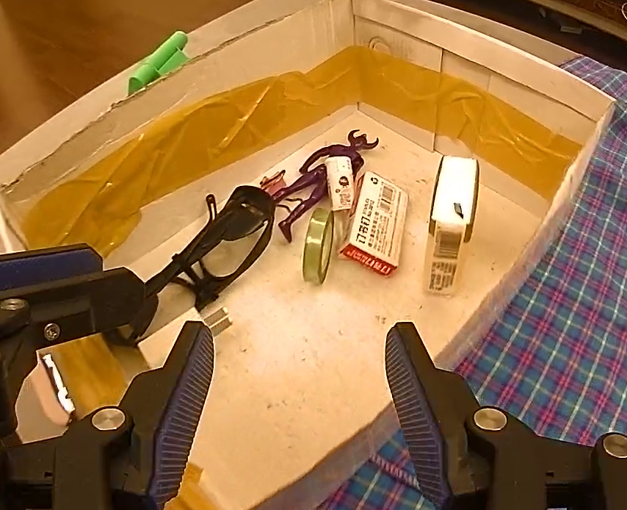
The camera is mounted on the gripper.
Estimate depth: point x=10, y=281. [centimetres] Digits only. 12.7
What is the distance between the camera and point x=610, y=228 in centimetres? Digits only. 30.2
Given point x=12, y=196 and point x=78, y=231, return the one closer to the camera. point x=12, y=196
For the log: distance between point x=10, y=281 and point x=618, y=132 in centimetres? Digits only. 48.4
Work out how far point x=90, y=167 is from the camera's viewpoint. [centimetres] Digits only. 25.3
